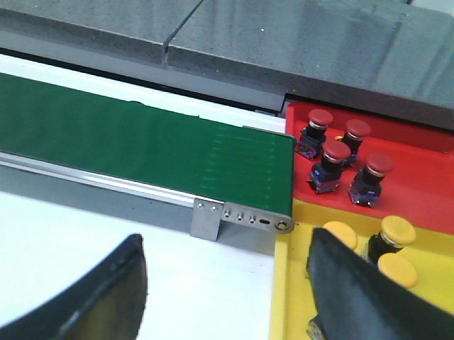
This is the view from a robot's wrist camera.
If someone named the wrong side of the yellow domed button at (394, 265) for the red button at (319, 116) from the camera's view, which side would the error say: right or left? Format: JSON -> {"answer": "right"}
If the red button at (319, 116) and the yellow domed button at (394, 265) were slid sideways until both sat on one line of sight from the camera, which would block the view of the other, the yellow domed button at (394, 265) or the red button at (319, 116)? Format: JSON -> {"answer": "the yellow domed button"}
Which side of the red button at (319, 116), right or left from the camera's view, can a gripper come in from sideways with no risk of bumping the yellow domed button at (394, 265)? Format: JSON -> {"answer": "left"}
